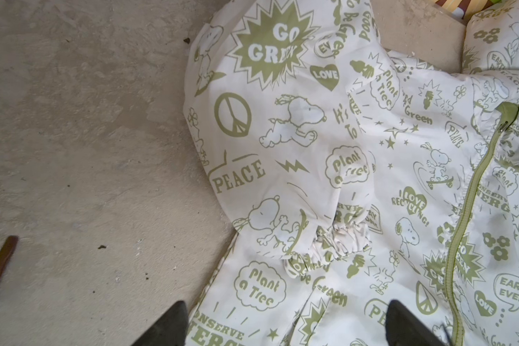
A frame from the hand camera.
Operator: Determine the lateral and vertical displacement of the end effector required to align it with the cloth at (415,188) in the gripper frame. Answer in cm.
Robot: right: 16.1 centimeters / down: 5.1 centimeters
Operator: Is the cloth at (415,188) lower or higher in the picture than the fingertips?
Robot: higher
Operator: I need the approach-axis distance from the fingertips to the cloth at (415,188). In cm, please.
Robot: roughly 19.7 centimeters
